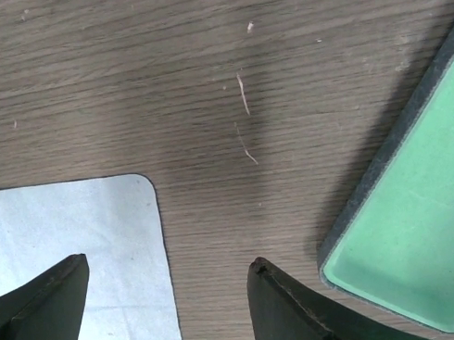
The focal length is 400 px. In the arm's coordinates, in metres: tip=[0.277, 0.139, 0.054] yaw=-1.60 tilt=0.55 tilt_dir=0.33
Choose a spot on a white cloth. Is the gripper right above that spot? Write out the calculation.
White cloth: at (4, 233)
Spot straight below the gripper: (185, 221)
Offset right in the picture ≈ -0.099 m
Offset up in the picture ≈ -0.016 m
Picture right, in the arm's axes = (cos(yaw), sin(yaw)) = (cos(-1.60), sin(-1.60)) = (-0.029, -1.000)
Picture up, in the arm's axes = (-sin(yaw), cos(yaw)) = (1.000, -0.029)
Move = offset right × picture right + offset up × picture up = -0.099 × (-0.029, -1.000) + (-0.016) × (1.000, -0.029) = (-0.013, 0.099) m
Target = tip + move = (0.277, 0.139) + (-0.013, 0.099) = (0.264, 0.238) m
Length of the move = √((-0.013)² + 0.099²) = 0.100 m
Lined up (within 0.02 m)? 0.100 ≥ 0.02, so no
